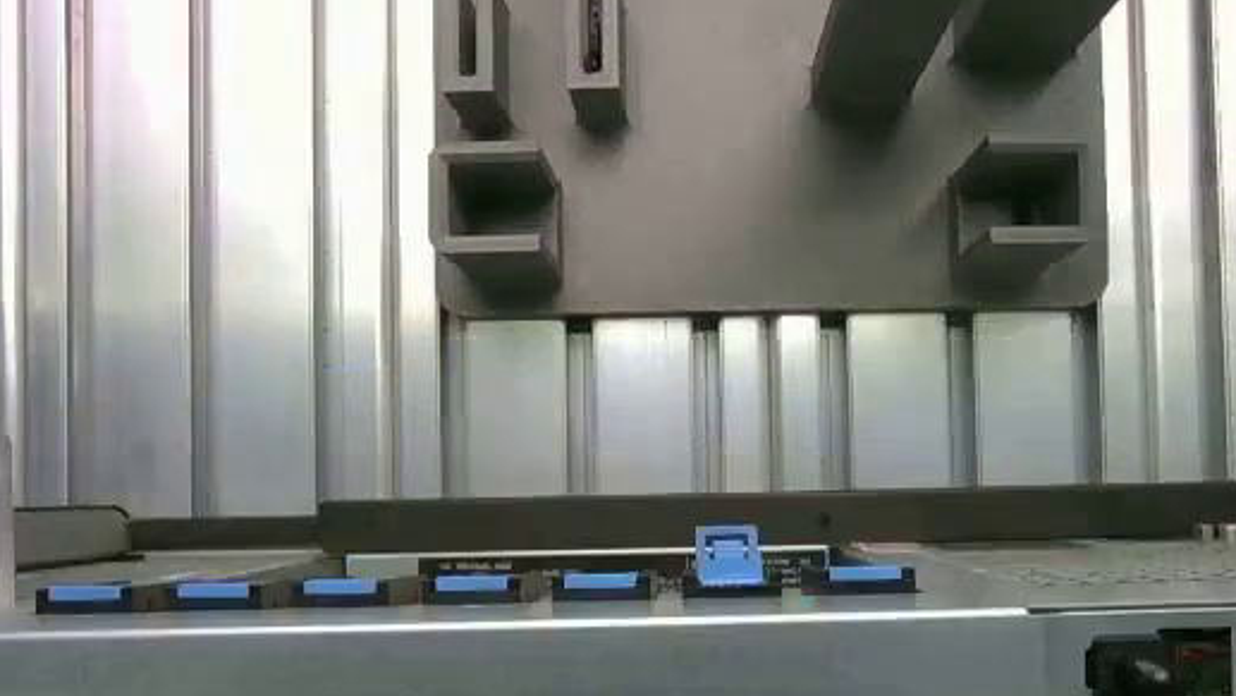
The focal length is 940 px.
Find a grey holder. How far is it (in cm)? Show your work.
Pixel: (474, 29)
Opposite edges: (440, 56), (507, 55)
Apparent span = sqrt((507 - 440)^2 + (56 - 55)^2) = 67 px
Real span: about 2.0 cm
Distance = focal length * real span / apparent span = 940 * 2.0 / 67 = 28.1 cm
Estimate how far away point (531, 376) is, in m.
0.300
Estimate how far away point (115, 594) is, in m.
0.146
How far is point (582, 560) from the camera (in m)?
0.275
